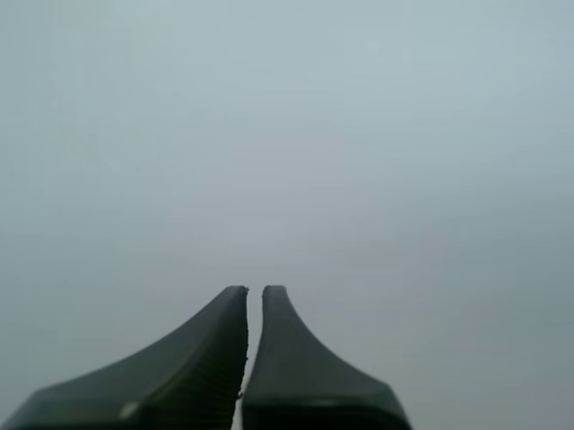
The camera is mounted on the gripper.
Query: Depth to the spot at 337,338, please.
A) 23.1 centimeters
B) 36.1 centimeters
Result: B
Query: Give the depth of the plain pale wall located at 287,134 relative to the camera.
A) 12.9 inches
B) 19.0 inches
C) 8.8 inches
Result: A
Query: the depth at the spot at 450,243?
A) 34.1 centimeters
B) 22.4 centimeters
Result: A
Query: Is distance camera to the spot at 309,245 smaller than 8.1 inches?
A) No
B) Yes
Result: A
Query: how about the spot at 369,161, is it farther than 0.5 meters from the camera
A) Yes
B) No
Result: B
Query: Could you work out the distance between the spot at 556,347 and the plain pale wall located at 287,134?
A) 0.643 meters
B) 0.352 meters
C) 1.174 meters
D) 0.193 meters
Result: B
